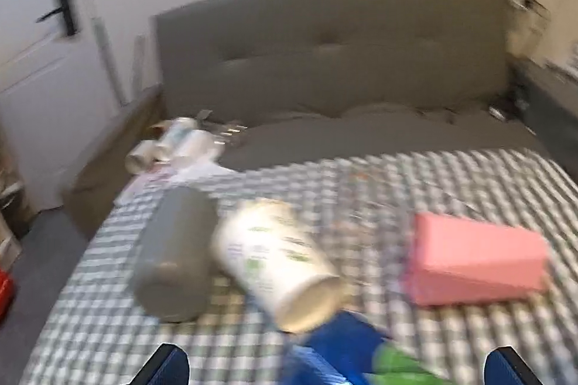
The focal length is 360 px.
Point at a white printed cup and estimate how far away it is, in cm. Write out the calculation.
Pixel: (276, 272)
Edges: (244, 291), (313, 240)
Size in pixels = sqrt((313 - 244)^2 + (291 - 240)^2) = 86 px
Actual size: about 6.0 cm
Distance = focal length * actual size / size in pixels = 360 * 6.0 / 86 = 25.1 cm
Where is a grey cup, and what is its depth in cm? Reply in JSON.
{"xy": [175, 251], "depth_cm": 24.5}
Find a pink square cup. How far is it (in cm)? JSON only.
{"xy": [475, 267], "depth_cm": 22.4}
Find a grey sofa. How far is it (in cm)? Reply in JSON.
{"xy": [338, 79], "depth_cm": 102.0}
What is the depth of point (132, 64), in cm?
107.7
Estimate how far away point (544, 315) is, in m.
0.240
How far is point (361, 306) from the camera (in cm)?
26.8
